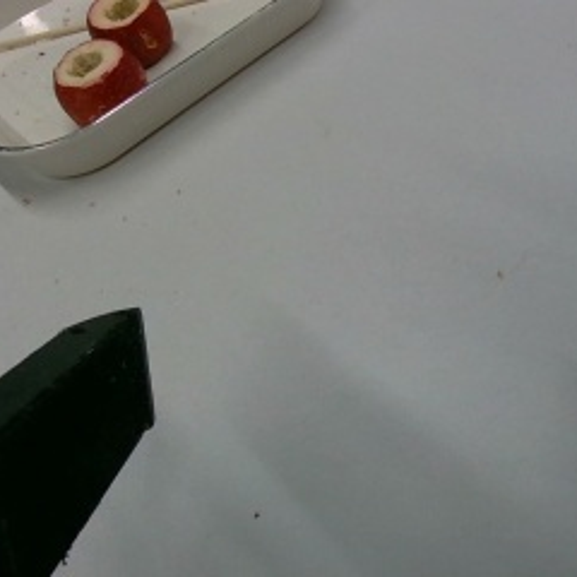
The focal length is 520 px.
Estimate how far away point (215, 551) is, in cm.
10.3
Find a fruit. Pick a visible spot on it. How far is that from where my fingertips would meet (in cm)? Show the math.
Where the fingertips would meet: at (394, 318), depth ≈ 11.2 cm
Fruit: at (99, 78), depth ≈ 17.0 cm
Forward = object depth - fingertip depth = 17.0 - 11.2 = 5.8 cm
Right of the fingertips ≈ -9.1 cm
Down from the fingertips ≈ -7.5 cm
Straight-line distance = √(forward² + right² + down²) = √(5.8² + (-9.1)² + (-7.5)²) = 13.1 cm
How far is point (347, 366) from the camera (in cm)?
12.1
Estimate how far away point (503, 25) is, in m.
0.187
